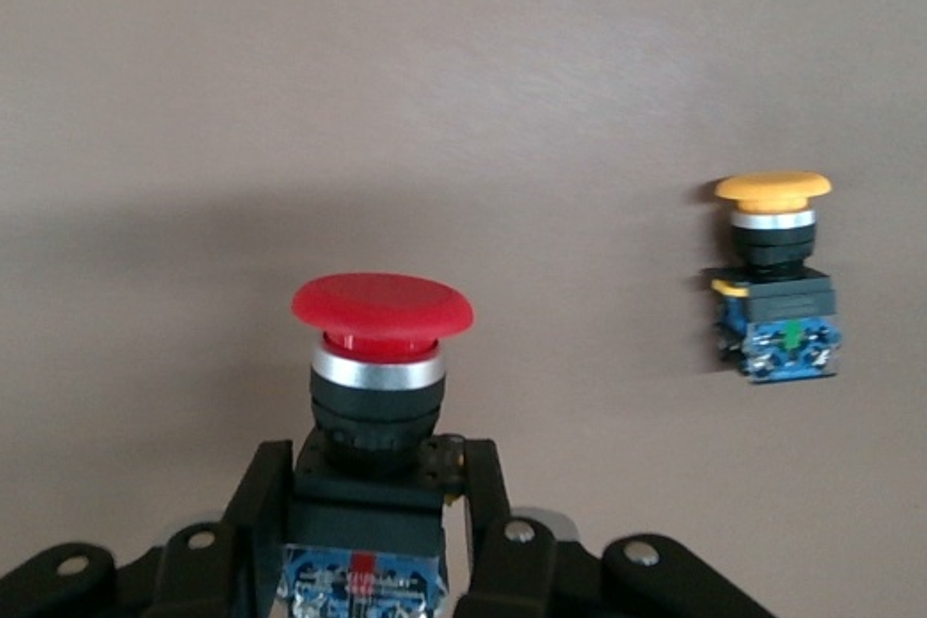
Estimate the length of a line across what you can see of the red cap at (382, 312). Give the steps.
True size ≈ 3.7 cm
Opposite edges: (293, 312), (473, 312)
Size in pixels = 473 − 293 = 180 px
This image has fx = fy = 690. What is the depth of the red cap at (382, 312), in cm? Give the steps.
Distance from the camera = focal length × true size ÷ size in pixels = 690 × 3.7 ÷ 180 = 14.2 cm
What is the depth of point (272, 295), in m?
0.276
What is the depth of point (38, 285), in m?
0.276
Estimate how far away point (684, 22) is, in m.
0.265
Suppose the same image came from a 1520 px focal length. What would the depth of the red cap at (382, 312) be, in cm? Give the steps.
Distance from the camera = focal length × true size ÷ size in pixels = 1520 × 3.7 ÷ 180 = 31.2 cm
